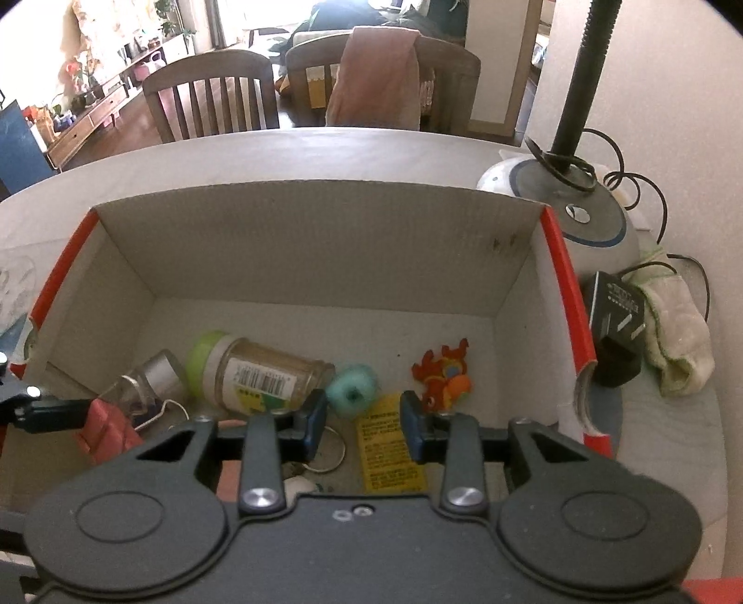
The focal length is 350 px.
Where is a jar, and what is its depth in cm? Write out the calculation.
Position in the image: (241, 376)
Edge pixels: (247, 413), (267, 346)
Size in the image = √((267 - 247)² + (413 - 346)²) = 70 px
Actual size ≈ 3.8 cm
Distance from the camera = focal length · actual size / size in the image = 350 · 3.8 / 70 = 19.0 cm
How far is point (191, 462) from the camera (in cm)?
6.4
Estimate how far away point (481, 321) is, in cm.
23.7
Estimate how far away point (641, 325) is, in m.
0.172
